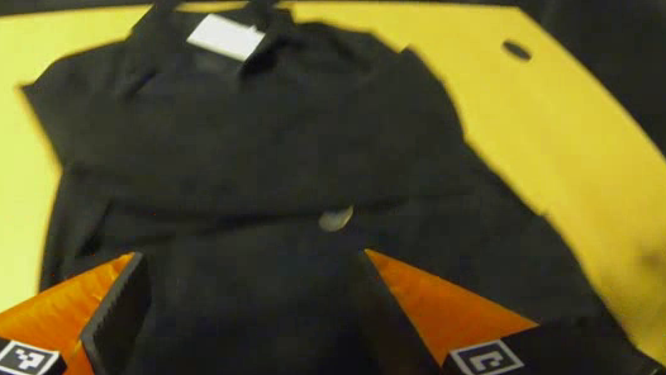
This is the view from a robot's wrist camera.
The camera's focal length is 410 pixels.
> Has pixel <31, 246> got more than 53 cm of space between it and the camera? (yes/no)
no
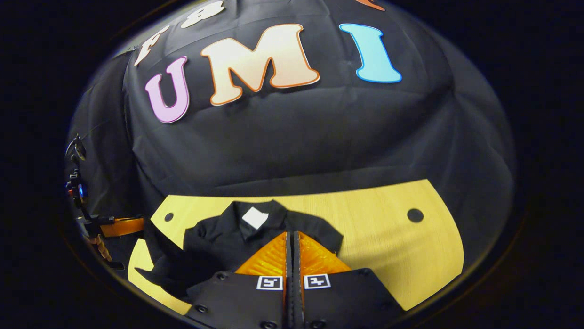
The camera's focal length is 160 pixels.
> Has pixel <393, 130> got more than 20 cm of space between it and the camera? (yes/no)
yes
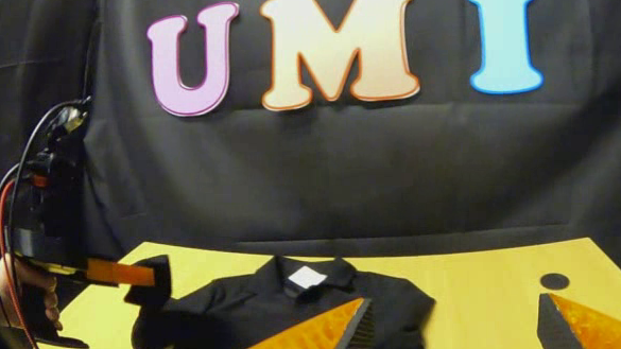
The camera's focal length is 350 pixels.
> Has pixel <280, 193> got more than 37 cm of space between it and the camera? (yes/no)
yes
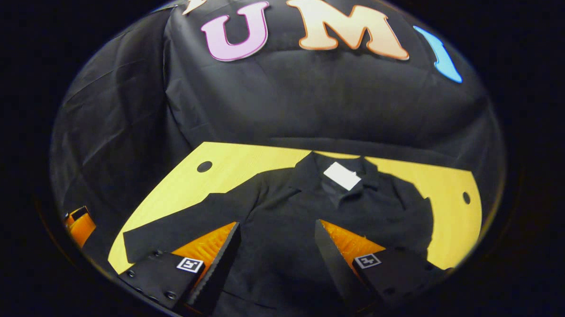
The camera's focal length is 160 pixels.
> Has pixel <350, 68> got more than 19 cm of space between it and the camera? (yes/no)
yes
